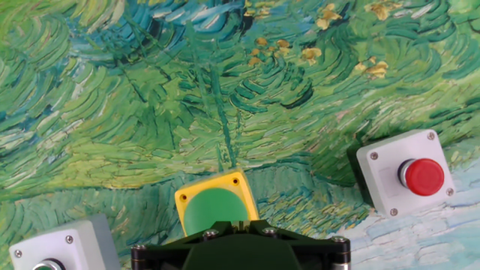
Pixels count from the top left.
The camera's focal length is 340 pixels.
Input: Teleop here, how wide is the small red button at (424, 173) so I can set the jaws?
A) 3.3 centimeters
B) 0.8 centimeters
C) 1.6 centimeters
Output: A) 3.3 centimeters
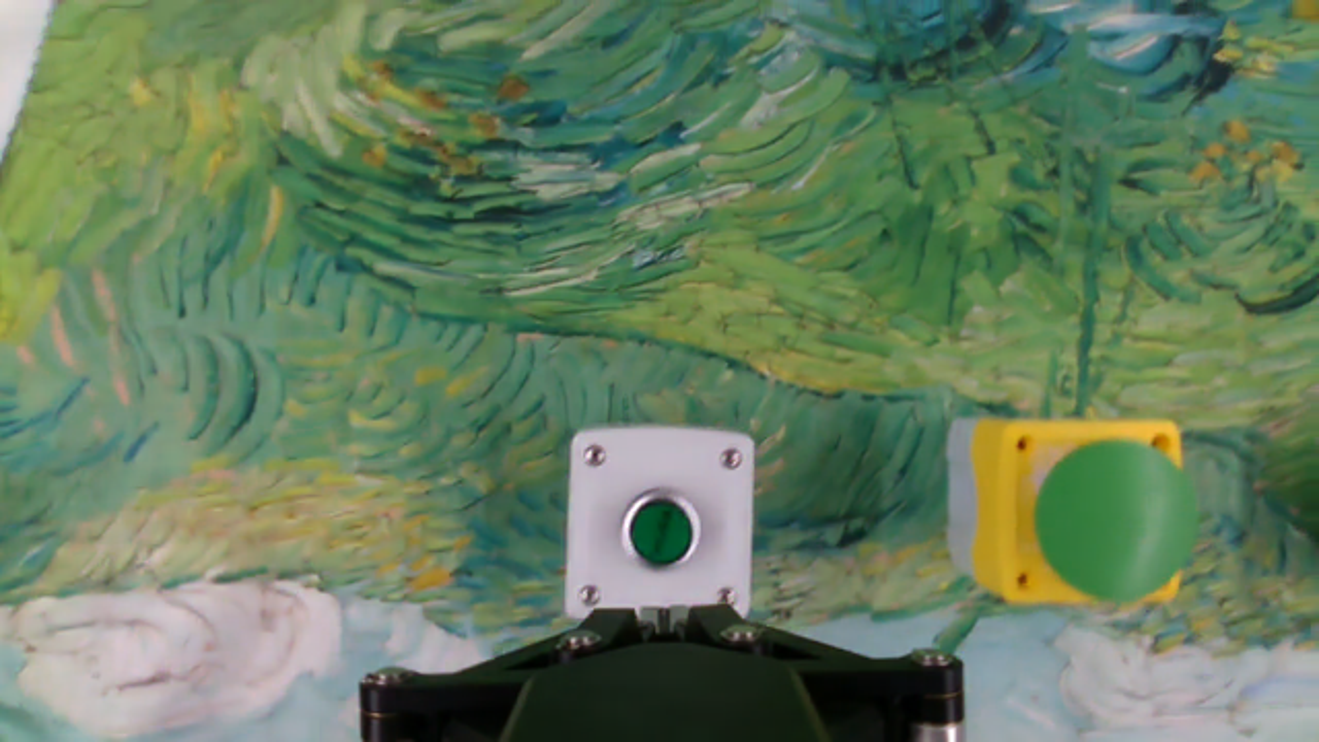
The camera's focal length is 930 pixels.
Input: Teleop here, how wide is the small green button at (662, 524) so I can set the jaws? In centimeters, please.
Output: 2.1 centimeters
